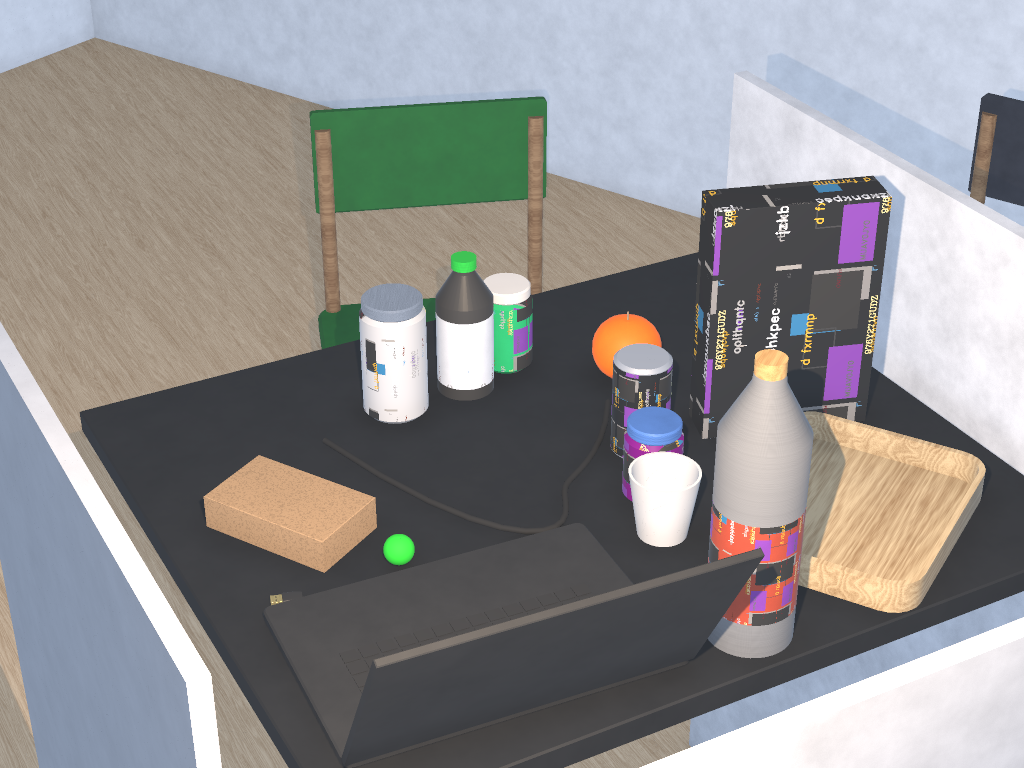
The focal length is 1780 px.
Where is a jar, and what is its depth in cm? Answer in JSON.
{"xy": [393, 353], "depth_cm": 202.3}
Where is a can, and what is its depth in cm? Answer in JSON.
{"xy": [638, 385], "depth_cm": 195.2}
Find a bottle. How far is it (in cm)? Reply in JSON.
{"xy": [761, 507], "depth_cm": 162.6}
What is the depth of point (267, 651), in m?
1.727
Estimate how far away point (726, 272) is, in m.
1.940
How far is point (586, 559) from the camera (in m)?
1.834
